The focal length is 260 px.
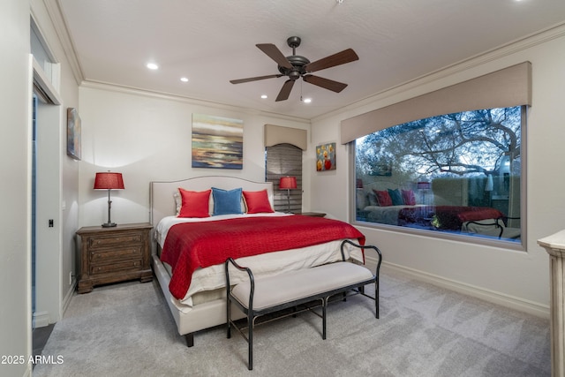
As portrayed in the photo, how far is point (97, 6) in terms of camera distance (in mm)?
2244

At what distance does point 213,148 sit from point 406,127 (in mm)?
3222

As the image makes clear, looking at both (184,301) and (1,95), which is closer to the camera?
(1,95)

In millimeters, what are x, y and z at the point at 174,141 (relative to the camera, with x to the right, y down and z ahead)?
(-1806, -781, 4414)

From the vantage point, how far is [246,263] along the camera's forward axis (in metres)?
2.37

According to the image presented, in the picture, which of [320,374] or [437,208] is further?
[437,208]

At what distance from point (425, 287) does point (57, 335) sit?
3.89 metres

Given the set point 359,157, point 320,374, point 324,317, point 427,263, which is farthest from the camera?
point 359,157

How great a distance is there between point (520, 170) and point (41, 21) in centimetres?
465

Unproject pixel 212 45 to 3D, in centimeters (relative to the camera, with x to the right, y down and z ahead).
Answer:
(-76, -154, 285)

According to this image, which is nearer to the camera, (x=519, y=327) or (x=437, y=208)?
(x=519, y=327)

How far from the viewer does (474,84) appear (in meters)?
3.10

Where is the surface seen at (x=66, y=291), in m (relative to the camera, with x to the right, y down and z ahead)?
(-2.32, 1.11, 2.84)

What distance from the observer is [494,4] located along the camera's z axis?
2227mm

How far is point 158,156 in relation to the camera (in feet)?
14.1

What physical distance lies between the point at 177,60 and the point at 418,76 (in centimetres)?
316

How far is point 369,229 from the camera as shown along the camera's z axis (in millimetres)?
4477

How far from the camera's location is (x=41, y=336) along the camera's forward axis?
7.32ft

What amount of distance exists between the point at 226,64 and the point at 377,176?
2.97 metres

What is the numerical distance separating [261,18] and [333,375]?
9.56 ft

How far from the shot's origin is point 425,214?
382 cm

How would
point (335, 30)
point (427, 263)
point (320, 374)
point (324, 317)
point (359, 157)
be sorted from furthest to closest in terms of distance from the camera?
1. point (359, 157)
2. point (427, 263)
3. point (335, 30)
4. point (324, 317)
5. point (320, 374)

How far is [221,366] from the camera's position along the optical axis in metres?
1.87
